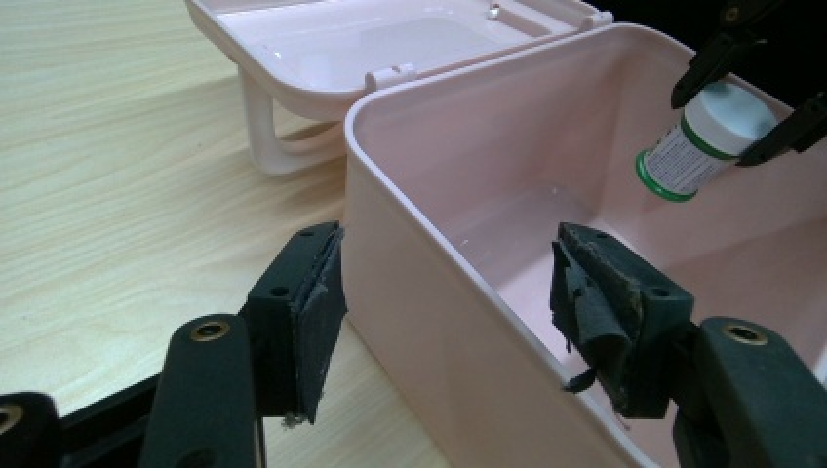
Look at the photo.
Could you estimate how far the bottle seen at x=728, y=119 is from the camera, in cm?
Around 20.6 cm.

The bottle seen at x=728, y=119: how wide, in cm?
Around 3.3 cm.

